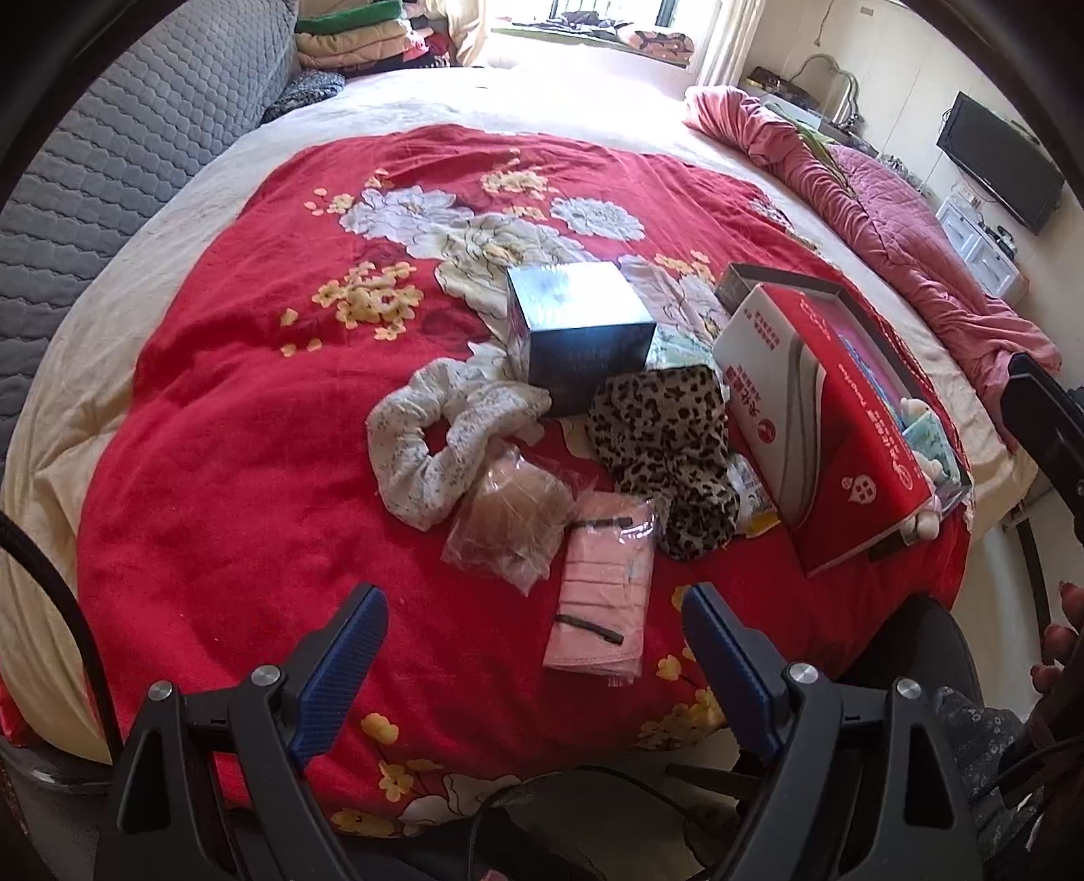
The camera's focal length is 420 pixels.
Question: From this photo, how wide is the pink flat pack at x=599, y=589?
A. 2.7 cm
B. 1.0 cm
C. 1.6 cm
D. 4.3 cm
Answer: D.

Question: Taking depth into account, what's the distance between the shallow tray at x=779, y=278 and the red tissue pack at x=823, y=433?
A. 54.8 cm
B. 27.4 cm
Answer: B.

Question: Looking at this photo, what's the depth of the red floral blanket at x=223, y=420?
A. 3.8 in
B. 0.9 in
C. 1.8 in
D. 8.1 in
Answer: D.

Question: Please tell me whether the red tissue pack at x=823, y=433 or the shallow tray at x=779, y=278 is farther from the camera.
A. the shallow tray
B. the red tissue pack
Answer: A.

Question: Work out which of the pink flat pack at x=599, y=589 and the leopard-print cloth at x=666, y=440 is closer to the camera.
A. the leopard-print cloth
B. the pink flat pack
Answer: B.

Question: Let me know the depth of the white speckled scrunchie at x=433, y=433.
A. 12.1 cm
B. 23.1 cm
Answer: B.

